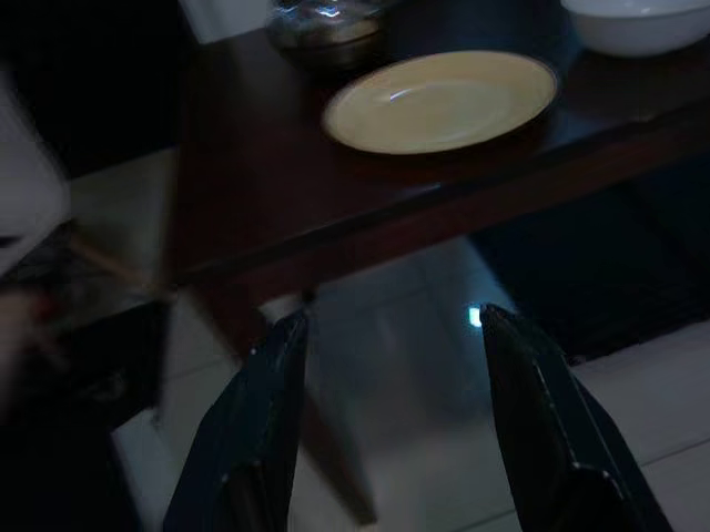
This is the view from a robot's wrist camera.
i need the depth for the spot at column 503, row 435

Somewhere near 92mm.

The yellow plate at column 442, row 99 is how far from the camera?

It's 471mm away.

